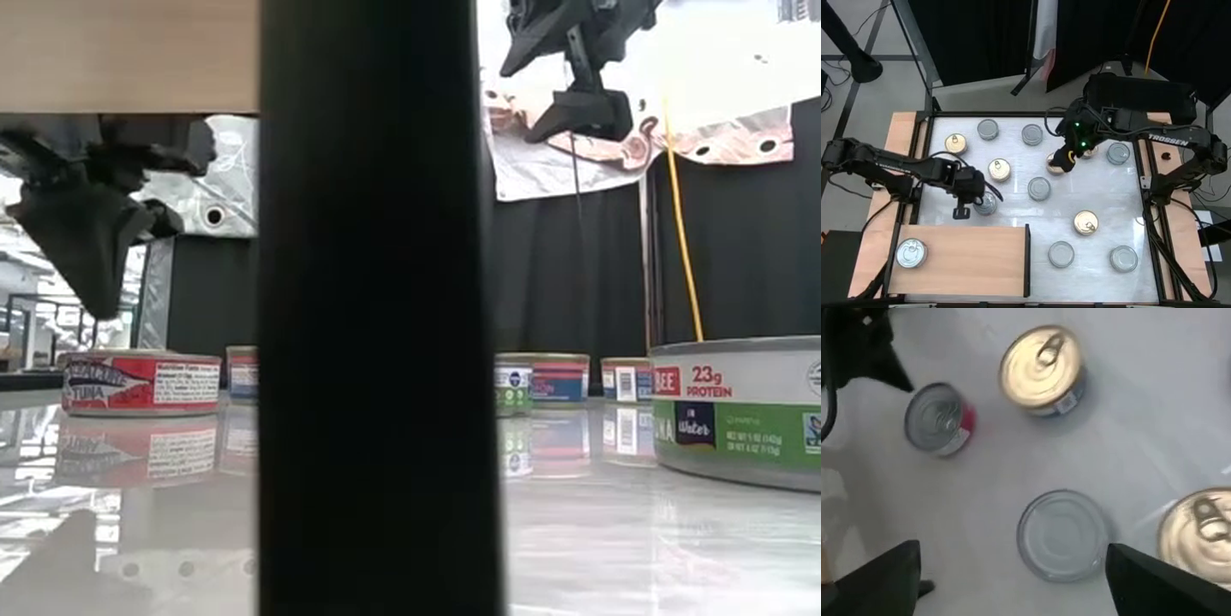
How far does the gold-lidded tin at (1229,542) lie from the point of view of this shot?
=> 23.9 centimetres
